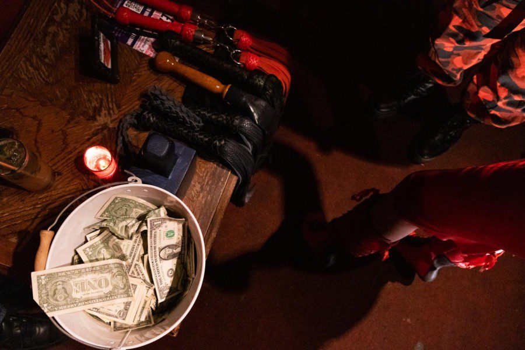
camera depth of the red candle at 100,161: 61.9 cm
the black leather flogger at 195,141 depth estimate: 66.9 cm
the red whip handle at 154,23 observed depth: 73.8 cm
